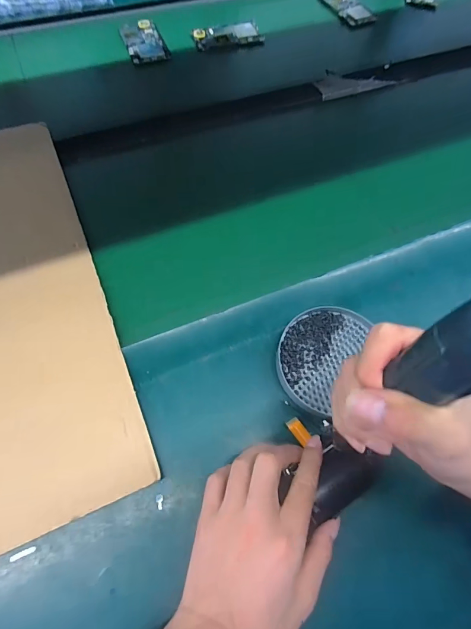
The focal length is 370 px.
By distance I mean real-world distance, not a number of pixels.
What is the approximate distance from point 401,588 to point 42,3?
38.69 inches

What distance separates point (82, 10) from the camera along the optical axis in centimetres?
68.0

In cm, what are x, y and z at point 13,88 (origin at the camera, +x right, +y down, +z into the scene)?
(-36.0, -36.6, 59.5)

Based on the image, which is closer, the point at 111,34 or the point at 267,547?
the point at 267,547

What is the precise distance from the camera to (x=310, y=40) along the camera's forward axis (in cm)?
70.5

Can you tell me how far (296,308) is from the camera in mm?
409

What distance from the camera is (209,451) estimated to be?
0.35m

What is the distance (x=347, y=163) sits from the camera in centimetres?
76.1

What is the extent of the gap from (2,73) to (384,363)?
0.73m

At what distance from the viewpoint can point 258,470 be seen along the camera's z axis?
10.99 inches

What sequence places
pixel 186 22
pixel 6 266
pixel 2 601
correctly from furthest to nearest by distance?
pixel 186 22
pixel 6 266
pixel 2 601

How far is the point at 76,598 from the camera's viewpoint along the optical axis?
0.965ft

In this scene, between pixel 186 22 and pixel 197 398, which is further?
pixel 186 22

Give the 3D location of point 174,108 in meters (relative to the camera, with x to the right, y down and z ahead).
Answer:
(-0.111, -0.374, 0.668)

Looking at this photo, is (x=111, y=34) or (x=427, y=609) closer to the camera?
(x=427, y=609)

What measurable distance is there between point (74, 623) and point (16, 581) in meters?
0.06

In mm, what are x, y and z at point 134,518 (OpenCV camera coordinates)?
(-87, 176, 316)

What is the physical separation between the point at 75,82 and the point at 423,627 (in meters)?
0.83

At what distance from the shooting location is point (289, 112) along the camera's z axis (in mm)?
733

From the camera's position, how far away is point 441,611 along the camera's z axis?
301mm

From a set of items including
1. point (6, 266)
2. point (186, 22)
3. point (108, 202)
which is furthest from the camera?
point (186, 22)

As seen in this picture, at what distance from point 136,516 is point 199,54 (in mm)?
714

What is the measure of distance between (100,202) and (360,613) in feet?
1.76
